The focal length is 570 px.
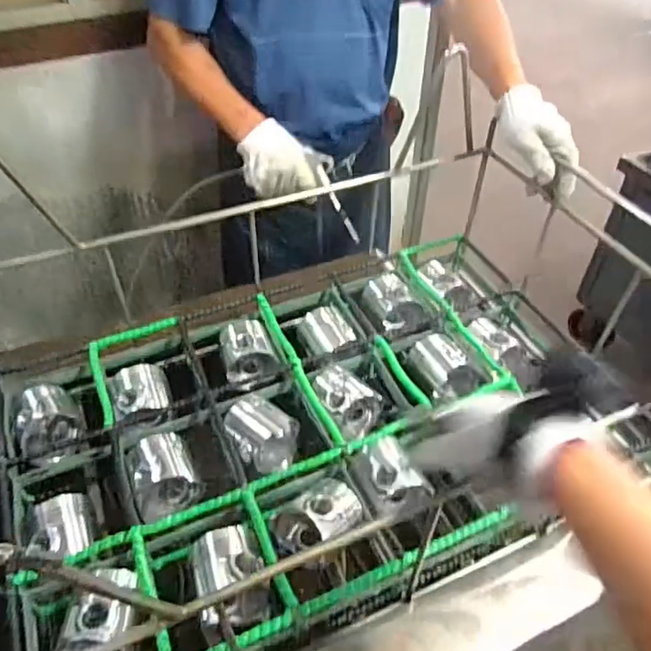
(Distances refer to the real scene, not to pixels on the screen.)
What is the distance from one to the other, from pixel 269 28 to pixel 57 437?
71.7 cm

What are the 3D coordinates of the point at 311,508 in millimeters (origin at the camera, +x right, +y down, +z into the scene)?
(-16, 216, 671)

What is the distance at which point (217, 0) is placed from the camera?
2.981ft

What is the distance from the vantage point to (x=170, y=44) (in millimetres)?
926

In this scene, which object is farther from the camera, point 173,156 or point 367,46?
point 173,156

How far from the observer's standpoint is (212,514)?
67.2 centimetres

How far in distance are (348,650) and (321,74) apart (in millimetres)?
861

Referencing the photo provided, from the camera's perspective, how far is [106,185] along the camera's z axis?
1.23 meters

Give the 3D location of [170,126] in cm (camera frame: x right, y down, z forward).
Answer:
(-33.5, -43.0, 122.7)

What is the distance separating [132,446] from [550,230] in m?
1.33

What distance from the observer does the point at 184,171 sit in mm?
1286

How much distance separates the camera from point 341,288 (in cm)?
93.9

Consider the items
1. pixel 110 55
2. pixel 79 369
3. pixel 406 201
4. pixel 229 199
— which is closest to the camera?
pixel 79 369

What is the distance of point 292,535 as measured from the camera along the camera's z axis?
27.37 inches

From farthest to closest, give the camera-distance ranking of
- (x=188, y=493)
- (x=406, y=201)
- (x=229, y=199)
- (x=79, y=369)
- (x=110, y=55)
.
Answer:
(x=406, y=201), (x=229, y=199), (x=110, y=55), (x=79, y=369), (x=188, y=493)

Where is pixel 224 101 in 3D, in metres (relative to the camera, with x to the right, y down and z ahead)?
(-0.168, -0.372, 0.942)

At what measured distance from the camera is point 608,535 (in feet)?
1.15

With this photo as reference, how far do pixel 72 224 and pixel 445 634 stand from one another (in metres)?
1.08

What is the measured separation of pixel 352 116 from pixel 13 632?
893 mm

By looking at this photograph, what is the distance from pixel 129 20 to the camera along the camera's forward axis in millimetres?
1086

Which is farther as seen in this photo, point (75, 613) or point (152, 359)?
point (152, 359)

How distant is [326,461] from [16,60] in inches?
35.41

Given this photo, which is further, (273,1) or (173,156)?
(173,156)
